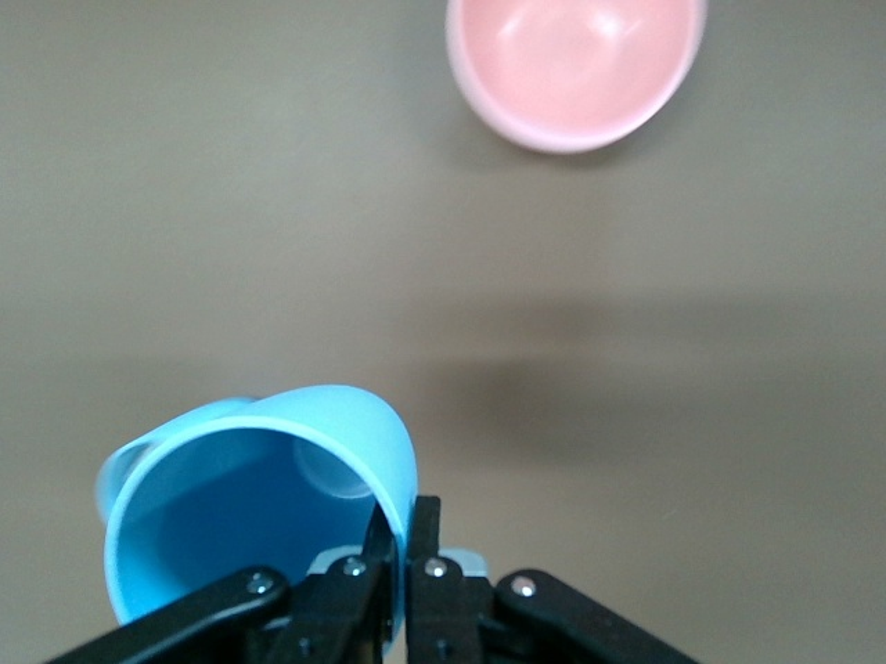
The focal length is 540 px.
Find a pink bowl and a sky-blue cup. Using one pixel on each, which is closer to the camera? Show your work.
Pink bowl: at (564, 75), depth ≈ 33.6 cm
Sky-blue cup: at (274, 480), depth ≈ 20.1 cm
Comparison: 20.1 < 33.6
Closer: sky-blue cup
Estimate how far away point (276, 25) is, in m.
0.348
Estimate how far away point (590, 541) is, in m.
0.418
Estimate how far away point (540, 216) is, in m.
0.367
